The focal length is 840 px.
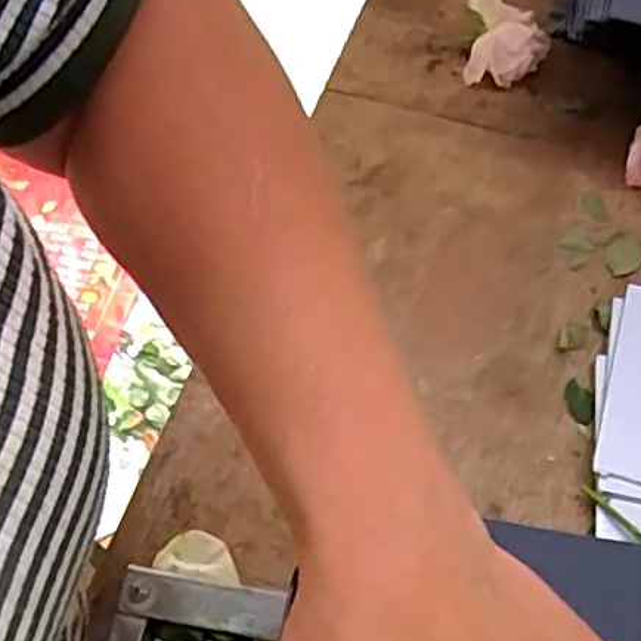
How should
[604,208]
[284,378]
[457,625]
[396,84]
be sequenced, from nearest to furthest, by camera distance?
[457,625], [284,378], [604,208], [396,84]

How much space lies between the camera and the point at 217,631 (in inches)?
14.57

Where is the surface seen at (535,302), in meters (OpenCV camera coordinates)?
(0.123, -0.010, 0.480)

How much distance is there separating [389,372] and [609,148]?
37.6cm

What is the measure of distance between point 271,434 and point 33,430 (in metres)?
0.059

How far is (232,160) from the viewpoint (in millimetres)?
256

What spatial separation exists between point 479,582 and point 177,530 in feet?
0.770

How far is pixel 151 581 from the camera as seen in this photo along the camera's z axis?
38.6 cm

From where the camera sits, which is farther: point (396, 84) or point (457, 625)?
point (396, 84)

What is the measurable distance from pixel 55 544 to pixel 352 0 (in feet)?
3.020

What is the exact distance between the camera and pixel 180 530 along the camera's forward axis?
1.370 ft

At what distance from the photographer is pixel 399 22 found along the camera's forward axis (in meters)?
0.627

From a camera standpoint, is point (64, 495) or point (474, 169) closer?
point (64, 495)

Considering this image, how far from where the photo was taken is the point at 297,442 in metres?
0.219

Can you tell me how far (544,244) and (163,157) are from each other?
30.9cm

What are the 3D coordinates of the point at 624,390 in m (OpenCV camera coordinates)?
(0.162, 0.038, 0.441)

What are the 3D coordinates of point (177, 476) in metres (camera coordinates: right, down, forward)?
(-0.072, 0.080, 0.429)

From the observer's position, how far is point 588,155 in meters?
0.545

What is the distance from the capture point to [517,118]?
1.849ft

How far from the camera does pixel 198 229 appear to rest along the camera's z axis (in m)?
0.250

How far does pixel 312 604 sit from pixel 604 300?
33.2cm

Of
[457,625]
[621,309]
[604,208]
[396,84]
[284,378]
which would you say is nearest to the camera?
[457,625]
